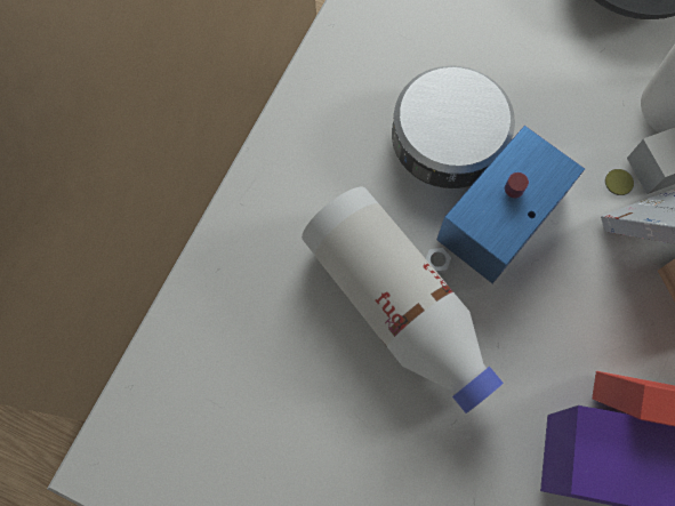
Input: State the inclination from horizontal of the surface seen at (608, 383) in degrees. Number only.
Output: 90
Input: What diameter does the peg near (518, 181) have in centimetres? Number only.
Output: 1.3
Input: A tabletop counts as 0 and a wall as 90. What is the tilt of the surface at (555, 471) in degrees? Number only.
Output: 90
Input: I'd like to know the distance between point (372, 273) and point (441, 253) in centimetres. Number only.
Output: 7.2
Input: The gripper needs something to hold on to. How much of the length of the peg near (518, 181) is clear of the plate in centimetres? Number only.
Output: 1.2
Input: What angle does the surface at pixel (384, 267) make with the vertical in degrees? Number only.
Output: 84
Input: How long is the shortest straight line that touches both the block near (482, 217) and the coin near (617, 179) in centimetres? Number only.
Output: 3.1
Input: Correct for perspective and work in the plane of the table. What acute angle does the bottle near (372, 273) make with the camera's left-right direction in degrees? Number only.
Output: 53
